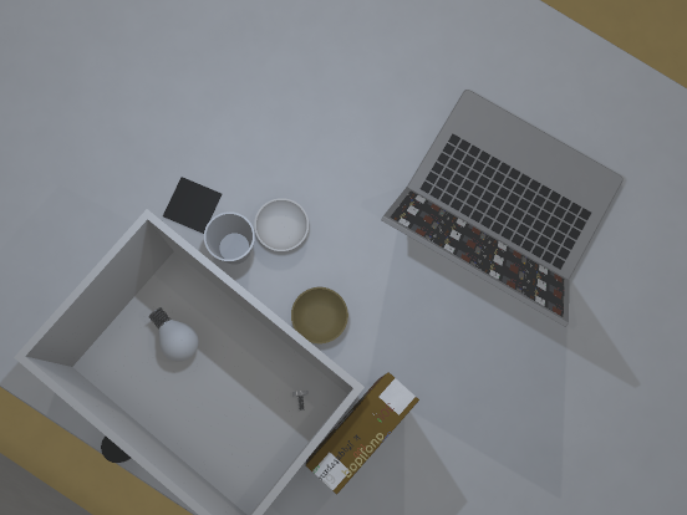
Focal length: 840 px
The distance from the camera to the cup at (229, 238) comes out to 4.4 ft.
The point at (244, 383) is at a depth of 4.3 ft.
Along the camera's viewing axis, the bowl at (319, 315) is 4.4 ft out.
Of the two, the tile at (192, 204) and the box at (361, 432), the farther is the tile.
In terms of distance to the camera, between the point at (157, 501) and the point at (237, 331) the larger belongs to the point at (157, 501).
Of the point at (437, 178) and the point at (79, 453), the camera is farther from the point at (79, 453).
